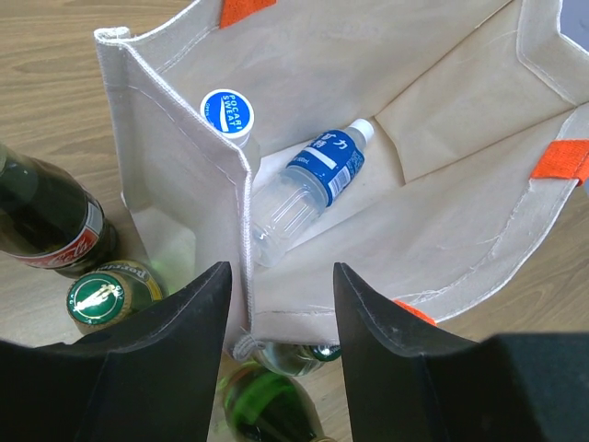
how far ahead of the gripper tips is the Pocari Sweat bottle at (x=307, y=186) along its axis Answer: 18.5 centimetres
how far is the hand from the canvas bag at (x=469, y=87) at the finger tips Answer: 27.2 centimetres
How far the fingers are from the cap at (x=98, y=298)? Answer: 9.4 centimetres
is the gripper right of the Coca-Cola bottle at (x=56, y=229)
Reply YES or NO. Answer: YES
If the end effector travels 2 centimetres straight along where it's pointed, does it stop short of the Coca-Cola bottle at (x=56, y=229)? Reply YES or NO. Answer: YES
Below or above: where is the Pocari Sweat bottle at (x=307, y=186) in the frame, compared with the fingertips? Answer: above
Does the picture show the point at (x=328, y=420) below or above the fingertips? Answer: below
